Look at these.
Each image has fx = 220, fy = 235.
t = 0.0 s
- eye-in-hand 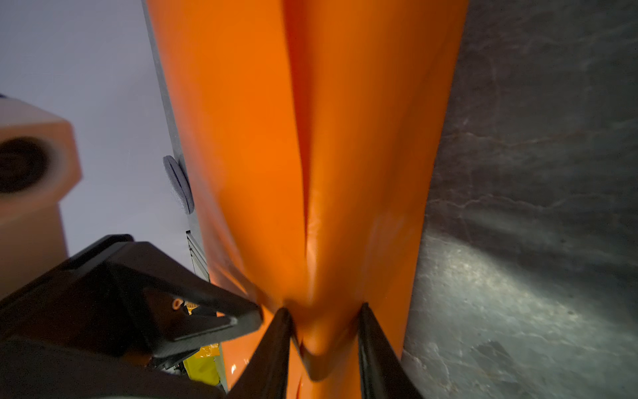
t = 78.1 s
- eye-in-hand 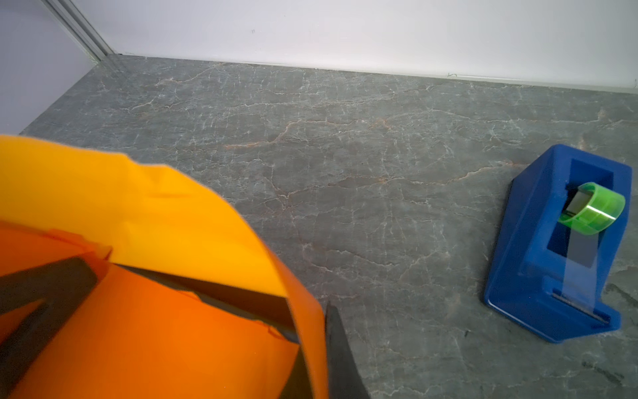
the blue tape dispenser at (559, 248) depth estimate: 18.7 cm.
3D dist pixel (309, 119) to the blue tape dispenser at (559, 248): 31.2 cm.
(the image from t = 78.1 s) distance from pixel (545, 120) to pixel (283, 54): 43.3 cm.
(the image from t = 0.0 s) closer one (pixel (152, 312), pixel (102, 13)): Pixel (152, 312).
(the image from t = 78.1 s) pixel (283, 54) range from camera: 43.0 cm.
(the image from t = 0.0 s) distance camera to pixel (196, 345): 12.3 cm.
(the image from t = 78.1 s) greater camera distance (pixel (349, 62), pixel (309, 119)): Pixel (349, 62).
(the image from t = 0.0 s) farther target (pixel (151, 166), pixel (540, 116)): Pixel (151, 166).
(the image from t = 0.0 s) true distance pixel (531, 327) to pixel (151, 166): 73.4 cm.
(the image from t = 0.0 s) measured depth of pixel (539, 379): 9.6 cm.
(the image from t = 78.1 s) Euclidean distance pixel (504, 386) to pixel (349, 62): 44.3 cm.
